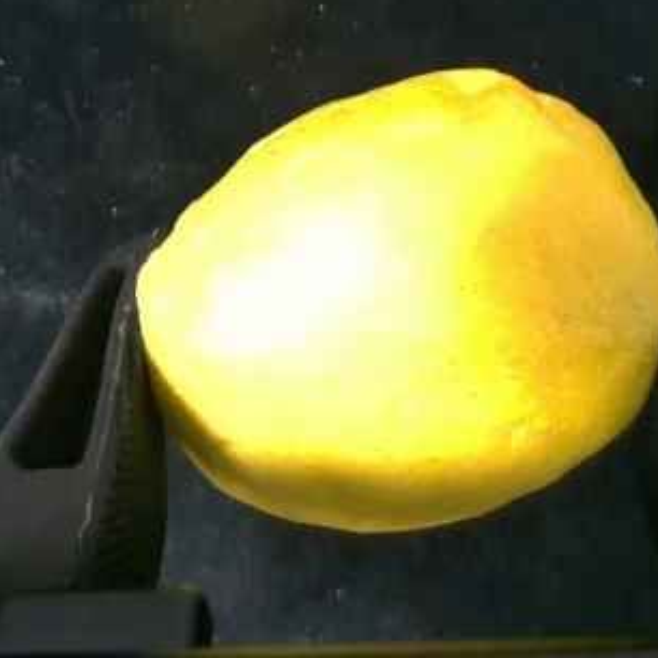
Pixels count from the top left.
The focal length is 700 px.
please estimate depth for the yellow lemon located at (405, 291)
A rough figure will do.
around 8 centimetres

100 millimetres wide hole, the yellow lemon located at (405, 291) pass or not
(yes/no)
yes

